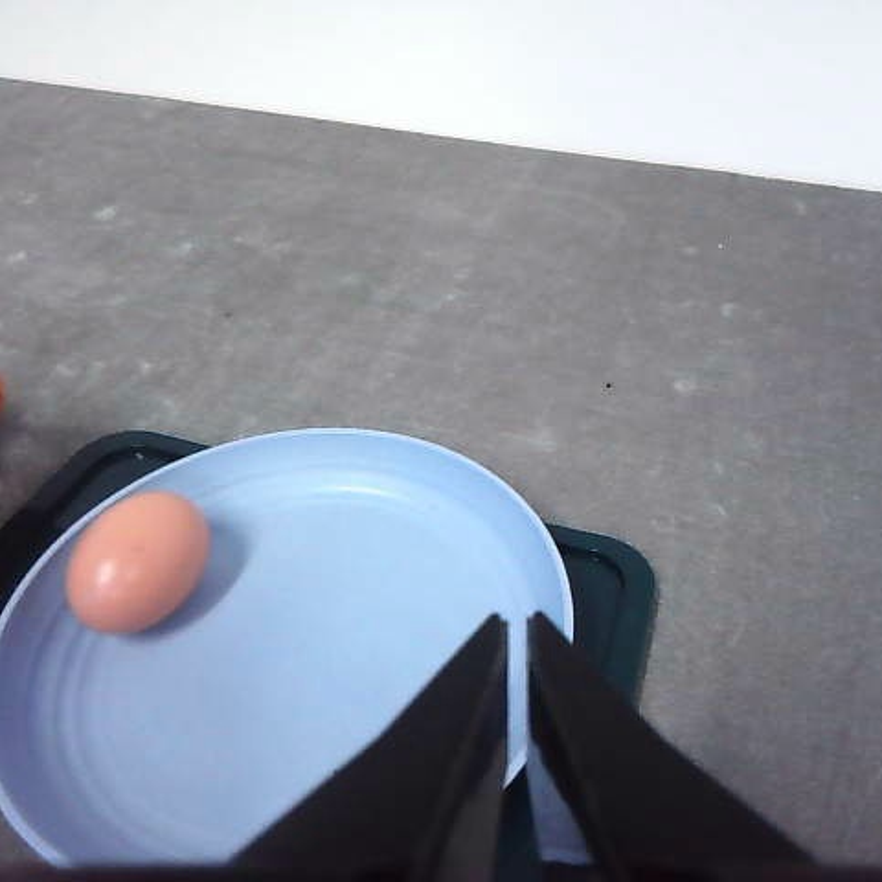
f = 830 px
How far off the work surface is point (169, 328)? It's 0.00 metres up.
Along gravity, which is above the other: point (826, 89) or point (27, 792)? It's point (826, 89).
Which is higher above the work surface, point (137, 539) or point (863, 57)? Point (863, 57) is higher.
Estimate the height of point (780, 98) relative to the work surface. Its height is 0.06 metres.
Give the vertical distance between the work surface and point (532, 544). Its height is 0.03 metres.
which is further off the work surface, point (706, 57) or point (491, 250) Point (706, 57) is higher.
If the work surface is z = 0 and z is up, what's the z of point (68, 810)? Its height is 0.02 metres.
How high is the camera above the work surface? The camera is at 0.28 metres.
